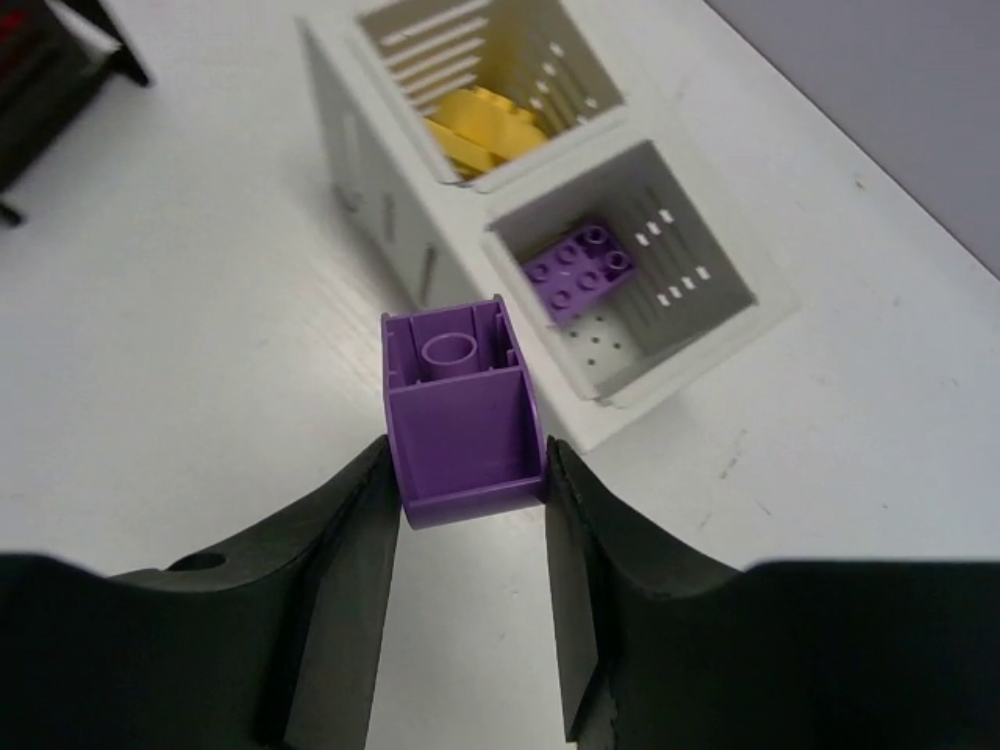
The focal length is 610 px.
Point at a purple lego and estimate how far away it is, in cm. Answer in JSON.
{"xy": [466, 441], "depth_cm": 13.9}
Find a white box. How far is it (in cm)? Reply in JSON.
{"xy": [619, 163], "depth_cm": 23.7}
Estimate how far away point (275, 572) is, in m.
0.070
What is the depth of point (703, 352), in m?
0.222
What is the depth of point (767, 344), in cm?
37.2
